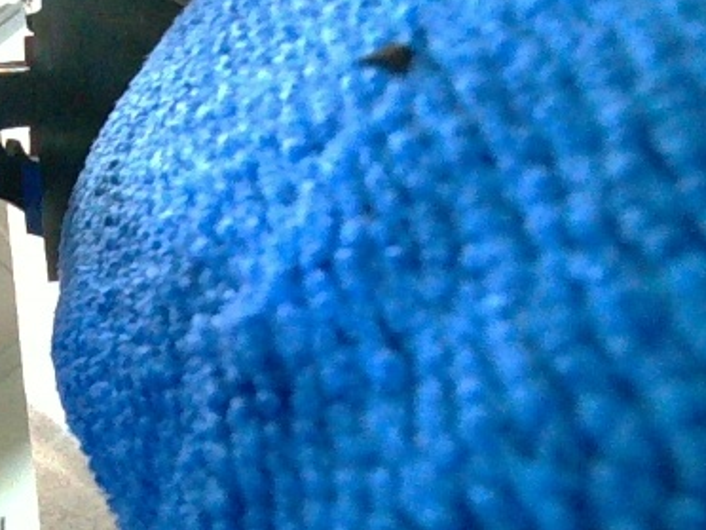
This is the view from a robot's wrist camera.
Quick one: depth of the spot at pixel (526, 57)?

2.3 in

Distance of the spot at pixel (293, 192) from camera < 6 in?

yes

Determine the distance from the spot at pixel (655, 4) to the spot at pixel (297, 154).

1.2 in

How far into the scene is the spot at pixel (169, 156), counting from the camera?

3.2 in

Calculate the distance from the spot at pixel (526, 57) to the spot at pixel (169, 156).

1.6 in

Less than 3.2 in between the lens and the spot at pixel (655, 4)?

yes

